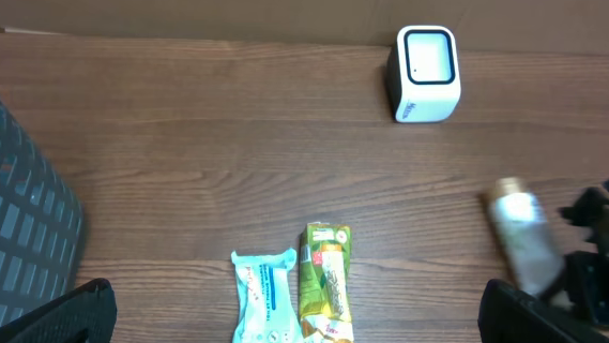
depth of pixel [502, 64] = 24.4 inches
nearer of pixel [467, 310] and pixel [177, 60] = Pixel [467, 310]
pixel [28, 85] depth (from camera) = 19.9 inches
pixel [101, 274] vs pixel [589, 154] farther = Pixel [589, 154]
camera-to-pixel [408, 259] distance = 17.6 inches
